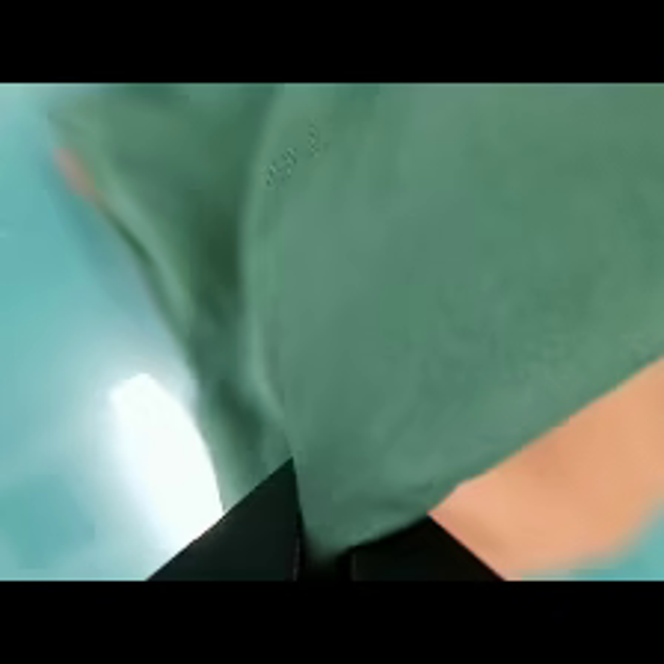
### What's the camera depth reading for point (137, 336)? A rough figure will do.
42 cm

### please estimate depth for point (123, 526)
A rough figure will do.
44 cm

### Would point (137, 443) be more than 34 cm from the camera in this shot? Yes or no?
yes

